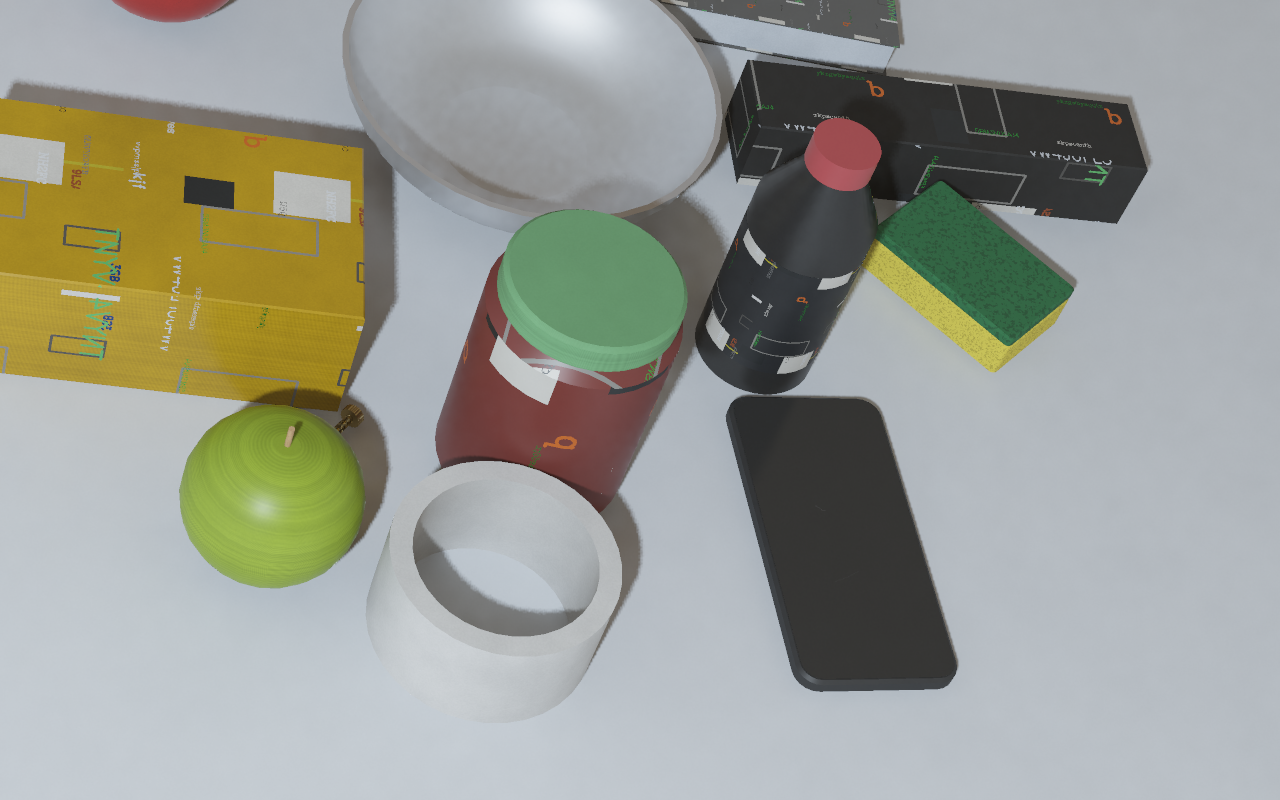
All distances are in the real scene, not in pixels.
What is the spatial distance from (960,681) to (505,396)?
23.6 centimetres

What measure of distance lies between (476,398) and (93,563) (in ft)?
0.55

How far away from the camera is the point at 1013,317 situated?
1.30 m

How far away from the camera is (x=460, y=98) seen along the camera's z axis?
4.350ft

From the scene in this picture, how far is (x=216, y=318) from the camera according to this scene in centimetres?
113.9

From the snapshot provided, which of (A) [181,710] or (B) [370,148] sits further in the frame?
(B) [370,148]

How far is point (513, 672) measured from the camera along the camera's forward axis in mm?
1087

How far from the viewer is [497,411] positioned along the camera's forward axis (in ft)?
3.71

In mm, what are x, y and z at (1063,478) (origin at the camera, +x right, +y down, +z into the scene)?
(194, 36, 1282)

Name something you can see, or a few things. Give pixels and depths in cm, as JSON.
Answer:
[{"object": "jar", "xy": [567, 352], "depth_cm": 109.4}]

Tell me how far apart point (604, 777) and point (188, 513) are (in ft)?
0.64

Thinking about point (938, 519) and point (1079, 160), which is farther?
point (1079, 160)

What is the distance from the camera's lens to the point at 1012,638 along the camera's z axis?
1.21 m

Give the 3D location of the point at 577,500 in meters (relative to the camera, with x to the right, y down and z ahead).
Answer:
(-0.025, 0.041, 1.134)

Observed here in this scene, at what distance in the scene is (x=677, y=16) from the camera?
139.1 cm

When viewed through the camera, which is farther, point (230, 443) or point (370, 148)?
point (370, 148)

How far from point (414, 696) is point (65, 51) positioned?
36.8 centimetres

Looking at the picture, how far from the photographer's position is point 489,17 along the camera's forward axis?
134.5cm
